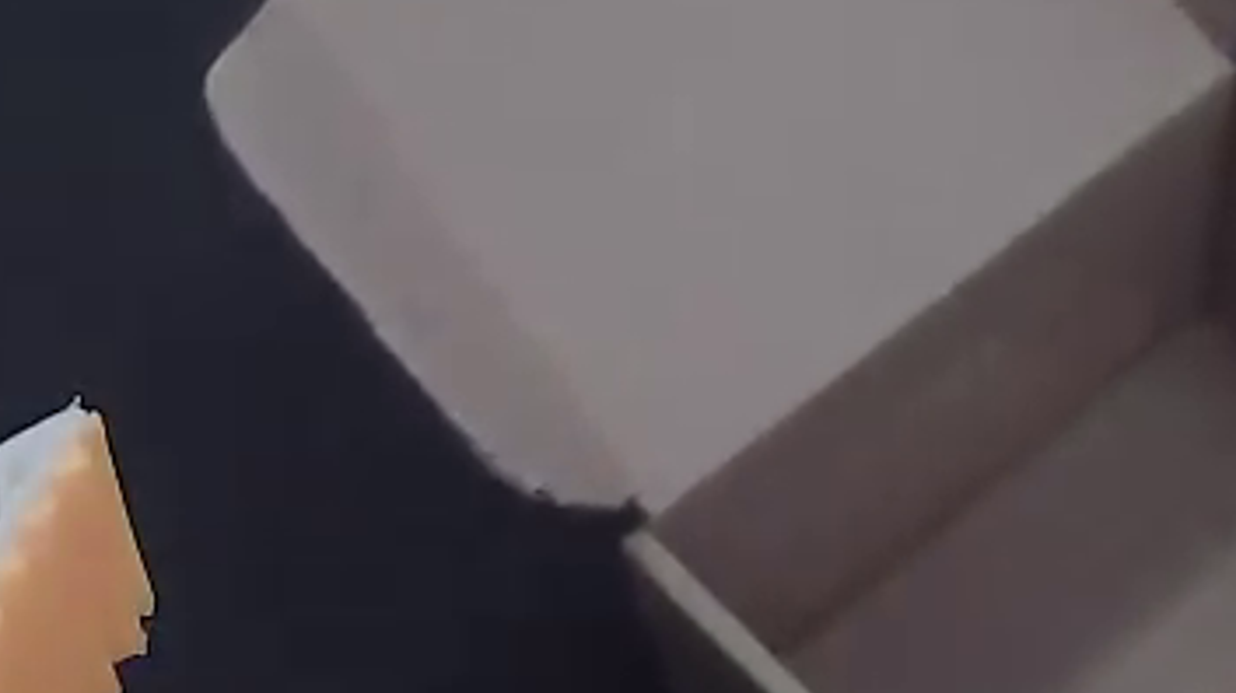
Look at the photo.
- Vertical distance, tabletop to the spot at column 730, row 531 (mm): 67
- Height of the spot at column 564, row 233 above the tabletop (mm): 112
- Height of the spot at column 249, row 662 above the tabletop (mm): 0
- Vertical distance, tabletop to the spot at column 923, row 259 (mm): 95
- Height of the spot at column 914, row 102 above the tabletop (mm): 106
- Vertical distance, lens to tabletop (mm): 398
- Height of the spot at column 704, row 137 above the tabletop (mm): 113
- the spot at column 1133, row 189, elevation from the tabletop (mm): 77
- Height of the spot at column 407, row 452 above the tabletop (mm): 0
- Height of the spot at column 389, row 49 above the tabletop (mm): 133
